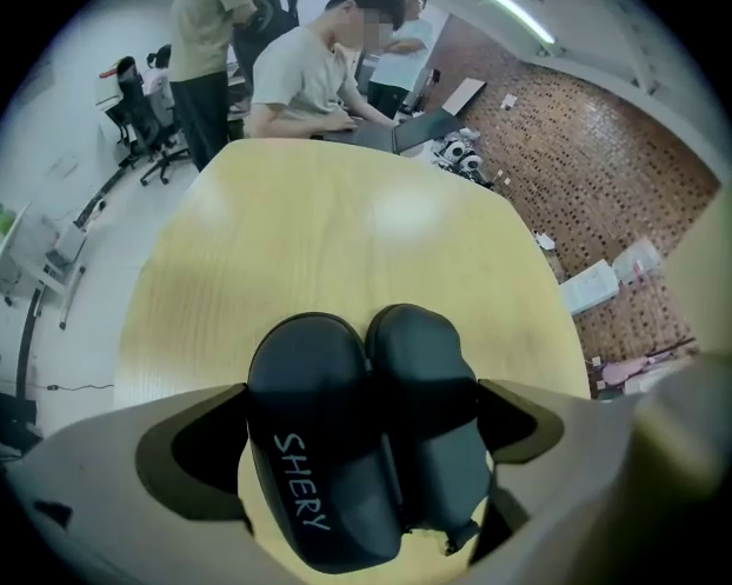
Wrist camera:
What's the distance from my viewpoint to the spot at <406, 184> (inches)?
~8.9 inches
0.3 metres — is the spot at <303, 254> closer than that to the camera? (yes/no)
yes
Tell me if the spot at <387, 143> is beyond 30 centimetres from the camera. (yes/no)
yes
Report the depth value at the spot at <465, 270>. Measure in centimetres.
~17.6 centimetres
